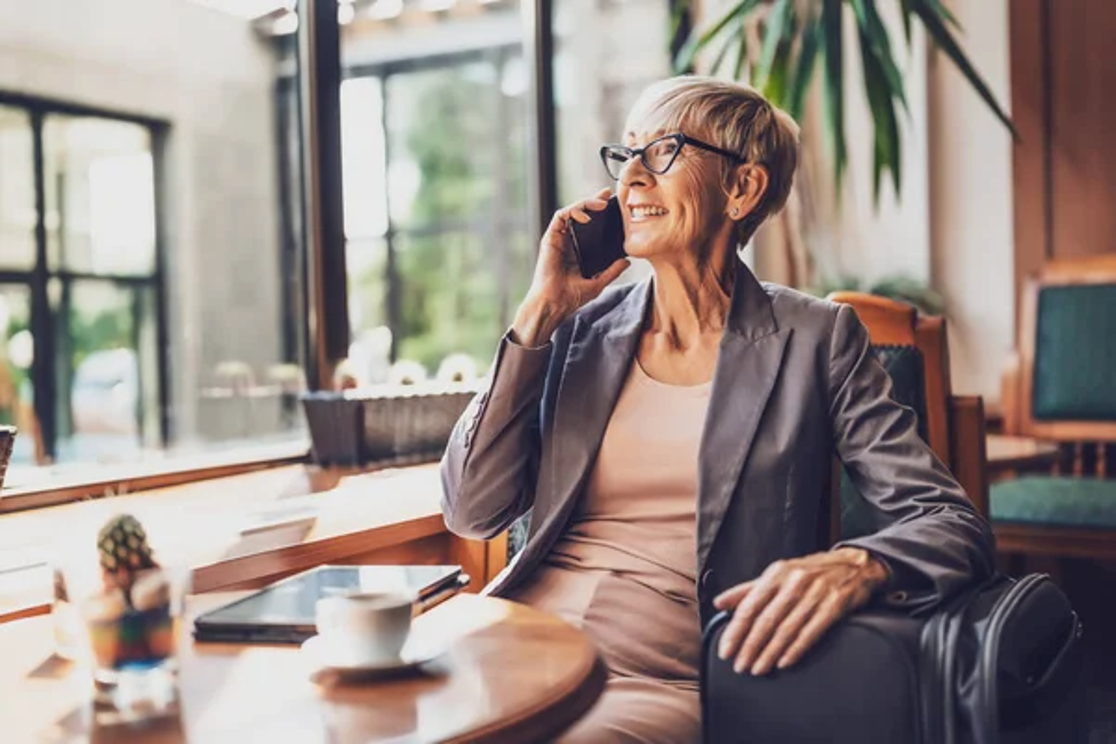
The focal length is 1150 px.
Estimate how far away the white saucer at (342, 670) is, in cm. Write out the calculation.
Endpoints: (302, 655), (443, 655)
Real size ≈ 13.0 cm
Size in the image = 443 − 302 = 141 px
Depth = focal length × real size / size in the image = 1150 × 13.0 / 141 = 106.0 cm
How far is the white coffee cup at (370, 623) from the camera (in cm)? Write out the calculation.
Endpoints: (316, 625), (411, 625)
Real size ≈ 8.7 cm
Size in the image = 411 − 316 = 95 px
Depth = focal length × real size / size in the image = 1150 × 8.7 / 95 = 105.3 cm
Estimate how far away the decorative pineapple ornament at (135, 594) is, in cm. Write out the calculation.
Endpoints: (117, 515), (145, 664)
Real size ≈ 13.5 cm
Size in the image = √((145 − 117)² + (664 − 515)²) = 152 px
Depth = focal length × real size / size in the image = 1150 × 13.5 / 152 = 102.1 cm
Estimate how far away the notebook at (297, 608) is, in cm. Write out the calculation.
Endpoints: (198, 640), (459, 565)
Real size ≈ 30.5 cm
Size in the image = √((459 − 198)² + (640 − 565)²) = 272 px
Depth = focal length × real size / size in the image = 1150 × 30.5 / 272 = 129.0 cm
